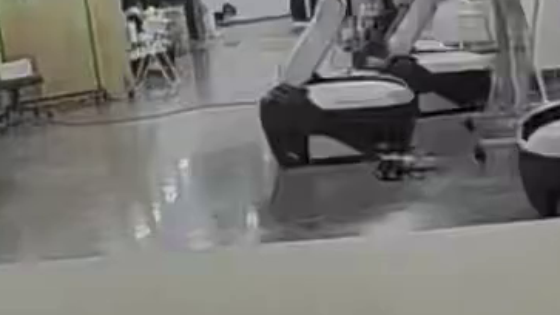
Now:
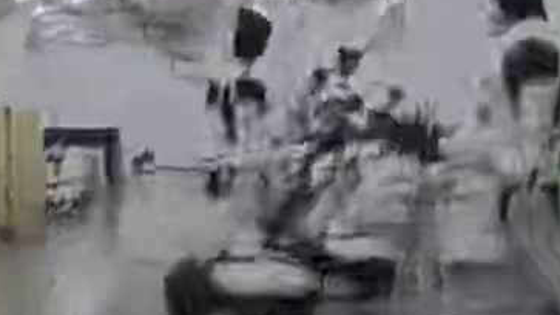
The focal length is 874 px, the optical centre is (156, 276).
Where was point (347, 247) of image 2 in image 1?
[440, 61]
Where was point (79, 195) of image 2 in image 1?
[164, 50]
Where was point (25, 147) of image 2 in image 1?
[104, 8]
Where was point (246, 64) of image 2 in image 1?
out of view
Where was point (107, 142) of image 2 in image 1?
out of view
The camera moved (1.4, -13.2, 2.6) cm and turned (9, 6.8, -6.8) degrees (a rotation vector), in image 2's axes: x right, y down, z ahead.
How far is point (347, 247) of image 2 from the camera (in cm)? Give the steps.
Same point in image 1: (440, 61)
Lens distortion: too large to triangulate
Estimated depth ≈ 491.3 cm
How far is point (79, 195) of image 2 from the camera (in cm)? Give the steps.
Same point in image 1: (164, 50)
Lens distortion: small
Without the rotation = (164, 50) rotated by (-9, -6.8, 6.8) degrees = (79, 187)
Disparity in y = 187 - 195 = -8 px, too small to triangulate
Estimated depth ≈ 792.2 cm
